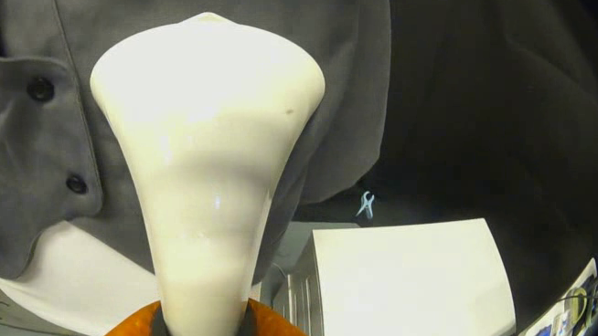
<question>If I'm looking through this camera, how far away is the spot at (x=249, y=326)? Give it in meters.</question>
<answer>about 0.102 m</answer>
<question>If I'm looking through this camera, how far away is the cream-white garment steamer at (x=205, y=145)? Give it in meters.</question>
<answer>about 0.113 m</answer>
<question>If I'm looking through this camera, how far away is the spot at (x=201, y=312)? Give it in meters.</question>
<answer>about 0.098 m</answer>
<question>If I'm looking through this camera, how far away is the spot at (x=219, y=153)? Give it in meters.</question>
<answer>about 0.115 m</answer>
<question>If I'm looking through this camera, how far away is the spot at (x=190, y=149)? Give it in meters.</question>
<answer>about 0.111 m</answer>
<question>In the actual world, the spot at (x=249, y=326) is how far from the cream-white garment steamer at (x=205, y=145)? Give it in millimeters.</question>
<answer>about 87 mm</answer>
